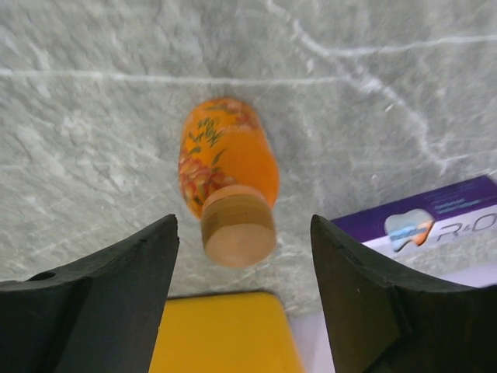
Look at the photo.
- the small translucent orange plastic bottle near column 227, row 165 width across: 61 mm
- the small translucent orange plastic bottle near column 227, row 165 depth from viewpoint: 170 mm
